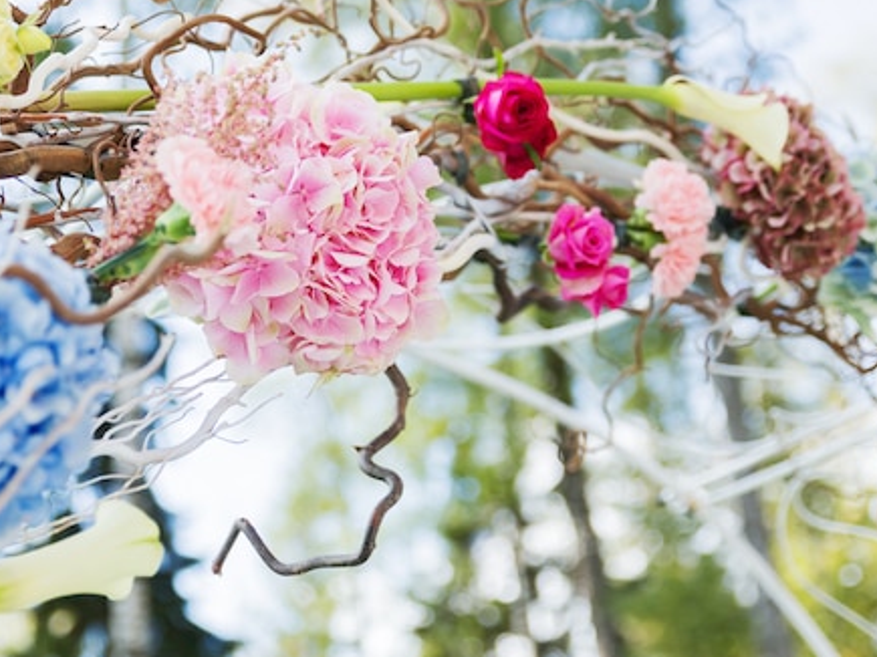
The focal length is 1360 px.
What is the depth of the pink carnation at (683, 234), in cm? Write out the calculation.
Edges: (655, 158), (683, 293)
Actual size ≈ 9.5 cm
Apparent size = √((683 − 655)² + (293 − 158)²) = 138 px
Depth = focal length × actual size / apparent size = 1360 × 9.5 / 138 = 93.6 cm
